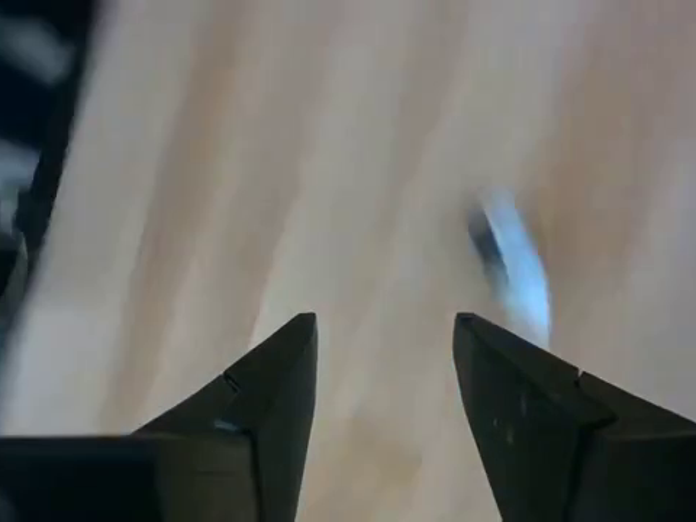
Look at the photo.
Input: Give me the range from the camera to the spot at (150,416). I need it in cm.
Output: approx. 23.6 cm
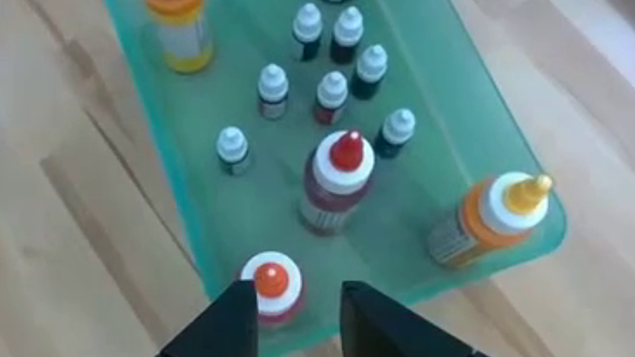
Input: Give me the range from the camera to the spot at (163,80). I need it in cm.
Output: approx. 37.6 cm
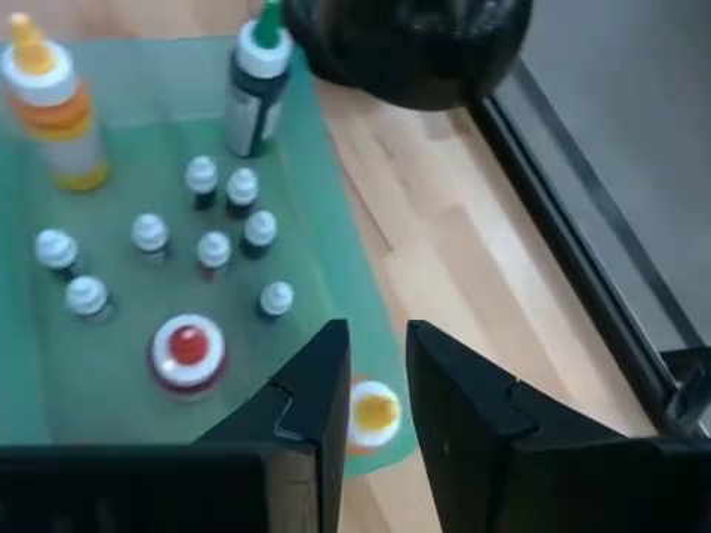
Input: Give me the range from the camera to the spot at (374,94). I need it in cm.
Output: approx. 27.4 cm
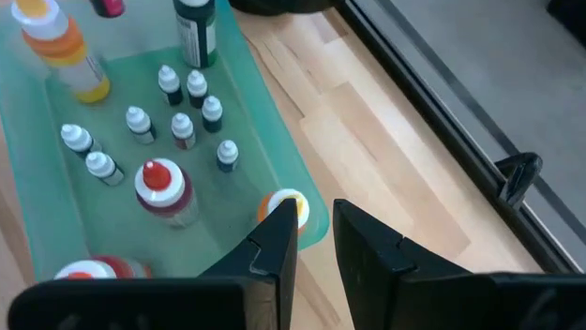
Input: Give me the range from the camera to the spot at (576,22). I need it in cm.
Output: approx. 190.2 cm
